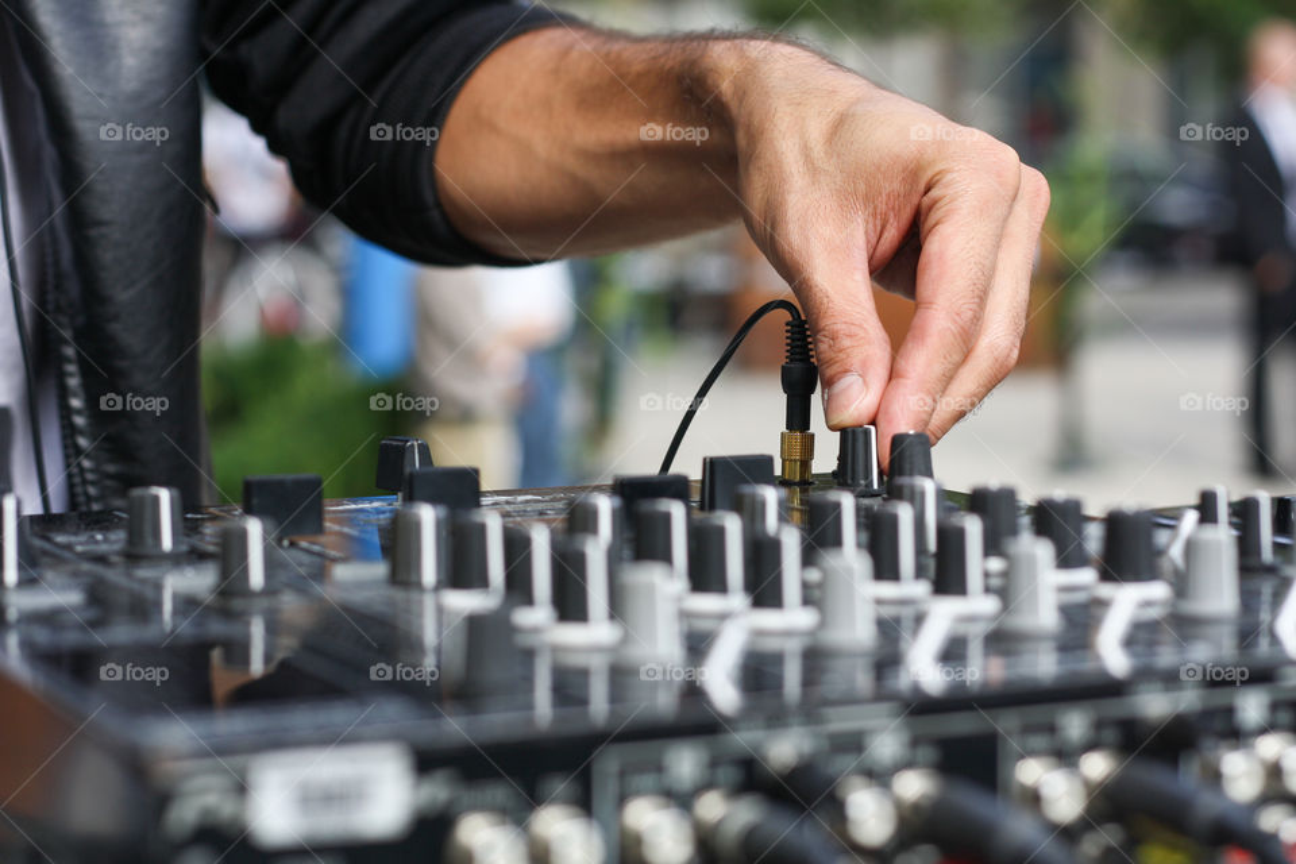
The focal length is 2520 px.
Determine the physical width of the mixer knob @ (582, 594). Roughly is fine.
roughly 1 cm
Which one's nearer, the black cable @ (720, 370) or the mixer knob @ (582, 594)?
the mixer knob
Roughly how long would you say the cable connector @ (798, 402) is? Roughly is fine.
roughly 5 cm
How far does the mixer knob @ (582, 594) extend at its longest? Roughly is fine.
roughly 2 cm
